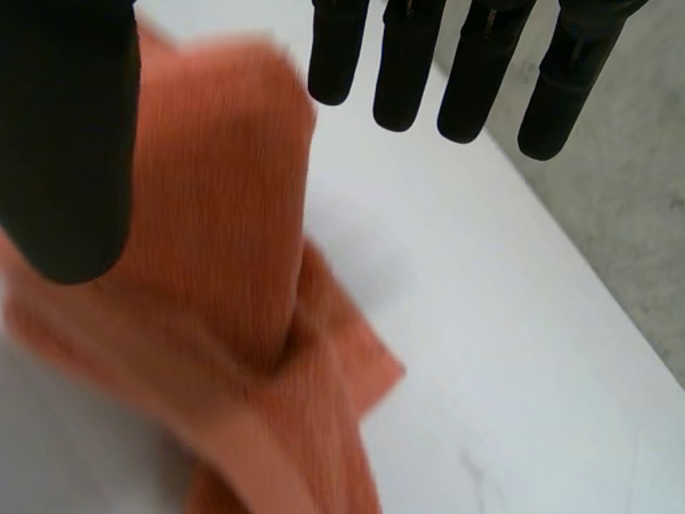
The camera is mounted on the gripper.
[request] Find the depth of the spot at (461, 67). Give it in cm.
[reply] Approx. 15.2 centimeters.
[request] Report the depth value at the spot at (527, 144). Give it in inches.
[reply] Approx. 6.1 inches.
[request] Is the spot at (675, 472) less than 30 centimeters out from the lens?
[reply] Nope.
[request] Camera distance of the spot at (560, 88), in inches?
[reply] Approx. 5.5 inches.
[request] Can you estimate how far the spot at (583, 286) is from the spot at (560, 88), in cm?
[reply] Approx. 45.0 centimeters.
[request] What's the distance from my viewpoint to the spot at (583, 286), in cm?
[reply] Approx. 54.1 centimeters.
